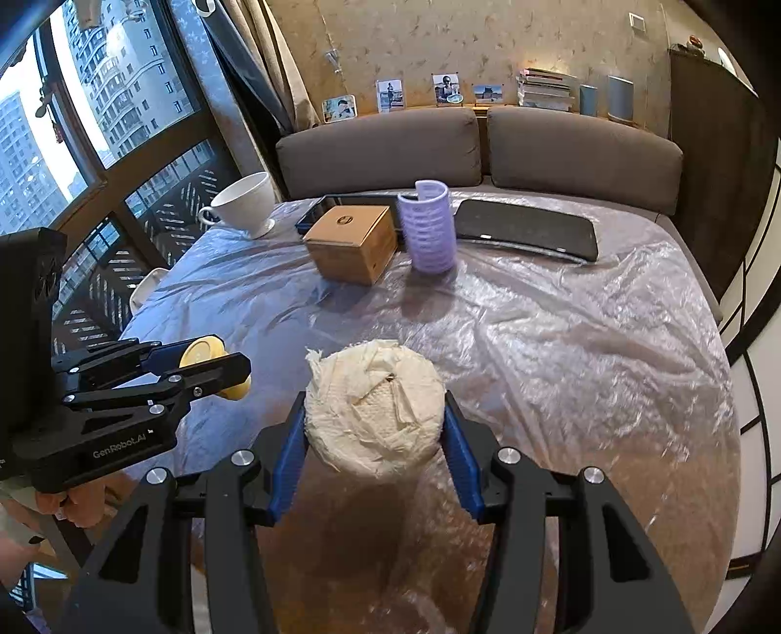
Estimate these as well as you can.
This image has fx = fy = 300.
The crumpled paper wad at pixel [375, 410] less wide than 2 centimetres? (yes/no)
no
